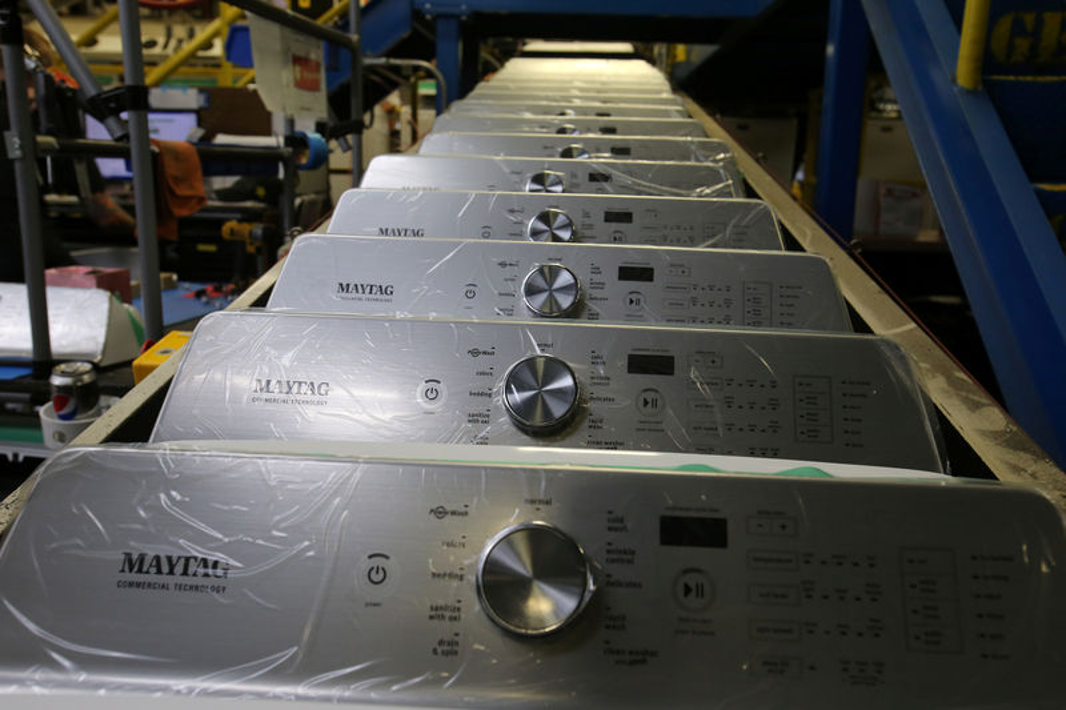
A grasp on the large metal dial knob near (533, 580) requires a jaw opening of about 0.08 m.
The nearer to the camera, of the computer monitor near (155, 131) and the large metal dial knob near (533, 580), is the large metal dial knob.
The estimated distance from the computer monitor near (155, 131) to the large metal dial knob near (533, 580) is 2.73 m.
